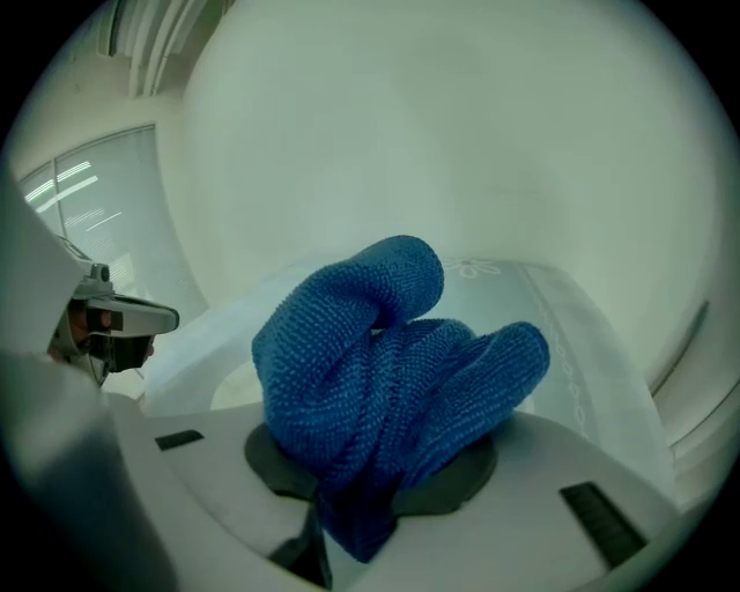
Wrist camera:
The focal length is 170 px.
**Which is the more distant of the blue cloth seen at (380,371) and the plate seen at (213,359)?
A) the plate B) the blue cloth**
A

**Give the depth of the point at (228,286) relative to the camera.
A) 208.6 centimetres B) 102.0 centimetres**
B

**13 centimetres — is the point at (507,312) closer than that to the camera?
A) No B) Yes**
A

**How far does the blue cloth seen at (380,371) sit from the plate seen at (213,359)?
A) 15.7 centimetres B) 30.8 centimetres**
B

